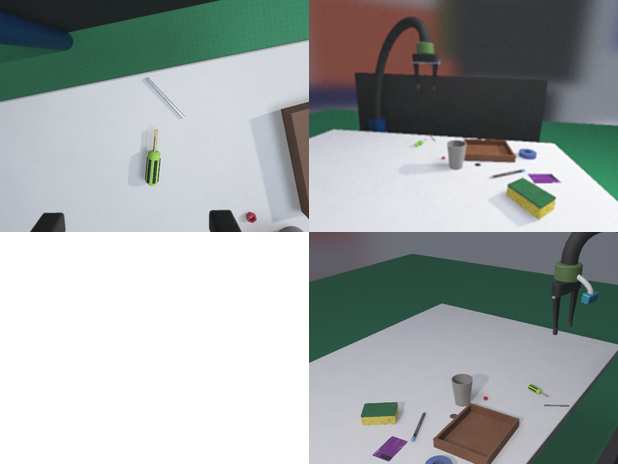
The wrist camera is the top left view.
<question>If we only count the gripper's forward direction, how far is the driver bit at (x=165, y=98) from the fingertips?</question>
<answer>Approximately 236 mm</answer>
<question>how far left or right do the fingers have to go to be in line with the screwdriver at (x=153, y=164)</question>
<answer>8 mm right</answer>
<question>Sideways distance, fingertips to the driver bit at (x=165, y=98)?</question>
<answer>24 mm right</answer>
<question>Advance the TCP 100 mm along its approach direction: would it remain short of the screwdriver at (x=153, y=164)? Answer yes or no.</question>
<answer>Yes</answer>
<question>How far apart sideways are the gripper tips and the nut, and in what direction?</question>
<answer>156 mm right</answer>
<question>For pointing straight at the driver bit at (x=165, y=98), is the needed shift up or down in the camera frame?</question>
<answer>Up</answer>
<question>Depth to the nut, please.</question>
<answer>Approximately 375 mm</answer>
